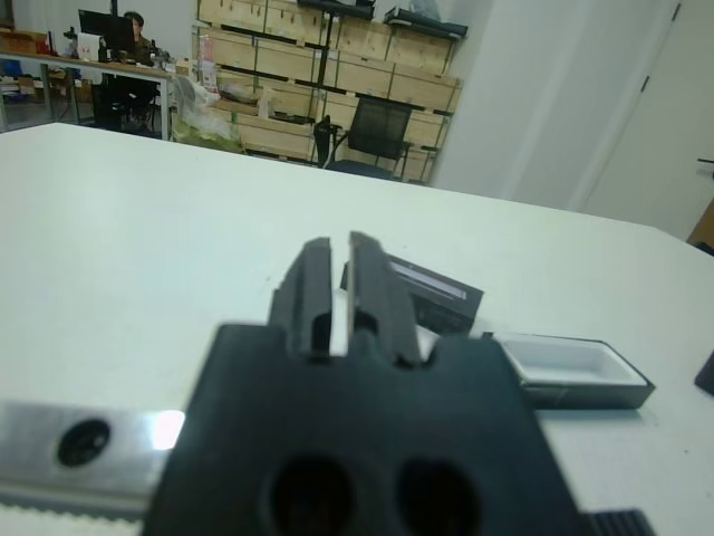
### Where along the depth axis is the spot at pixel <286, 131>, counting from the camera?
Options: 8.7 feet | 2.5 feet | 4.6 feet | 16.5 feet
8.7 feet

### closer to camera: the spot at pixel <685, 203> or the spot at pixel <611, 154>?
Options: the spot at pixel <611, 154> | the spot at pixel <685, 203>
the spot at pixel <685, 203>

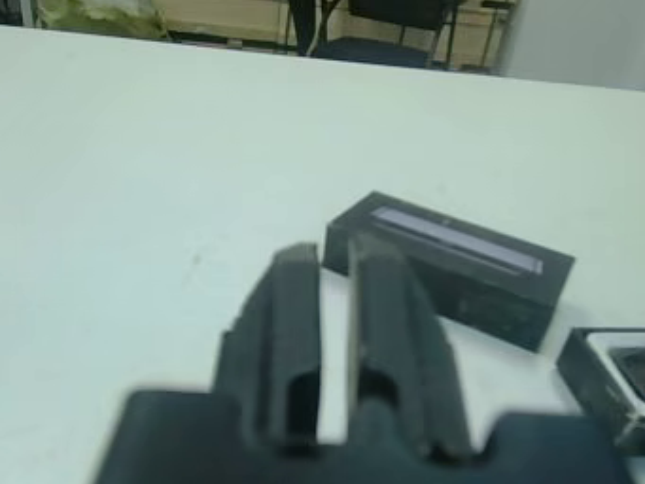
### Where along the depth axis is the spot at pixel <549, 176>, counting from the camera?
Options: 2.7 feet | 1.4 feet | 0.8 feet
1.4 feet

### closer to camera: the spot at pixel <288, 148> or the spot at pixel <186, 10>?
Options: the spot at pixel <288, 148> | the spot at pixel <186, 10>
the spot at pixel <288, 148>

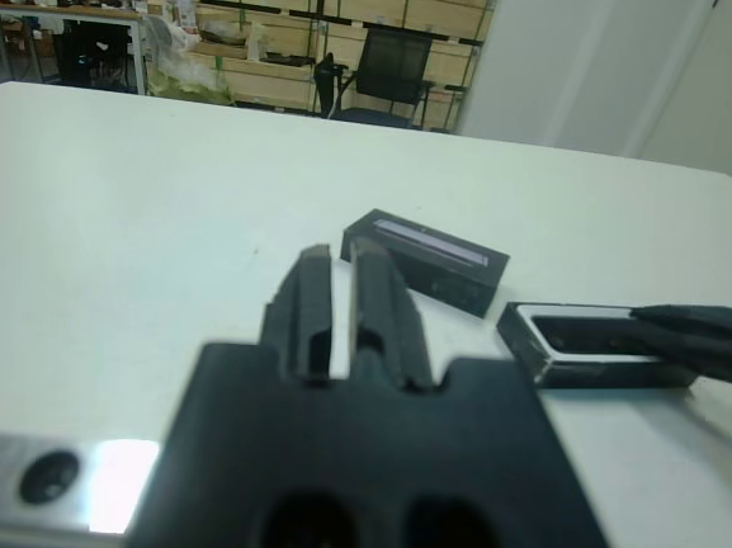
### Where along the depth axis is the spot at pixel <416, 84>, counting from the camera?
Options: 3.5 feet | 8.3 feet | 5.4 feet | 12.9 feet
8.3 feet

### closer to camera: the spot at pixel <236, 84> or the spot at pixel <643, 236>?
Options: the spot at pixel <643, 236> | the spot at pixel <236, 84>
the spot at pixel <643, 236>

